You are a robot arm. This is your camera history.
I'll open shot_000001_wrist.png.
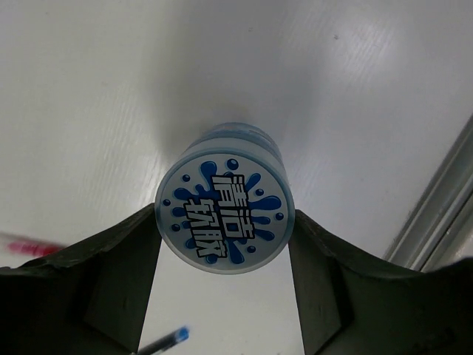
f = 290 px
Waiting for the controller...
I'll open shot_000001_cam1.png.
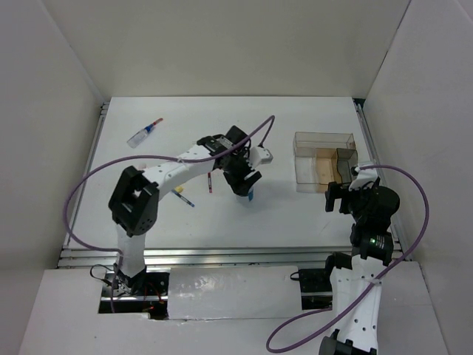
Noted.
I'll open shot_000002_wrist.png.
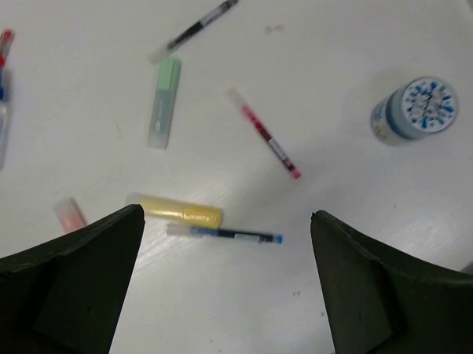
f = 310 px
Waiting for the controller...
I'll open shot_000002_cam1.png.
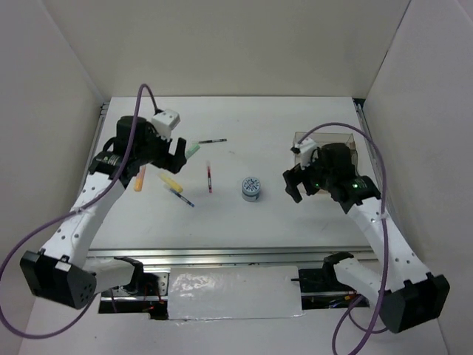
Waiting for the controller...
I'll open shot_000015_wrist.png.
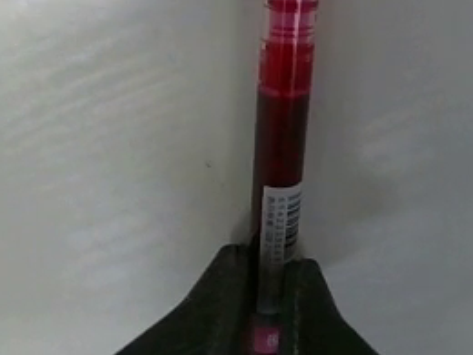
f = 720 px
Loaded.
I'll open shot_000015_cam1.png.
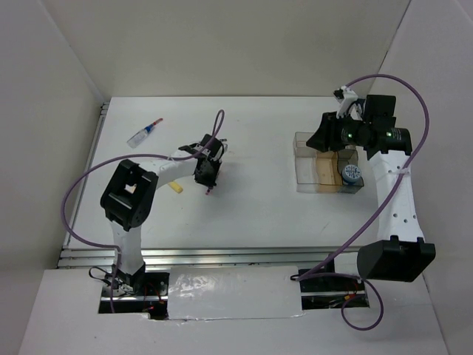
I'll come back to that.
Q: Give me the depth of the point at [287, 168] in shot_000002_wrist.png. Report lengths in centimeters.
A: Around 38.5 centimeters
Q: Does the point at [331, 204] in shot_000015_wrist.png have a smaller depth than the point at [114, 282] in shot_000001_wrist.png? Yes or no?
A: No
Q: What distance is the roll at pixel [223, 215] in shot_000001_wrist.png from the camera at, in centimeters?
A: Around 12.8 centimeters
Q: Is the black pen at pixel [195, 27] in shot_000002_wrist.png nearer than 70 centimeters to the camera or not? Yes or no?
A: Yes
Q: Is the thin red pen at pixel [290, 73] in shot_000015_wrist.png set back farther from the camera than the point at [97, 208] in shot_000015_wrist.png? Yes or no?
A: No
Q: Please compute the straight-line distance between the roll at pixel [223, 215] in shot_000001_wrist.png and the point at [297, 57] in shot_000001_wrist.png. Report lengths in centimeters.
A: Around 14.1 centimeters
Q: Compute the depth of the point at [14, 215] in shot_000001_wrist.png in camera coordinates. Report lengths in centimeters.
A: Around 22.7 centimeters
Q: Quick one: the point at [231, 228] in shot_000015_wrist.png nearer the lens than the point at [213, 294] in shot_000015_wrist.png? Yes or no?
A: No
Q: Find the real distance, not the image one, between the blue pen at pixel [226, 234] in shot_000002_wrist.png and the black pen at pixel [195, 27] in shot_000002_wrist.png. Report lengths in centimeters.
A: Around 26.9 centimeters
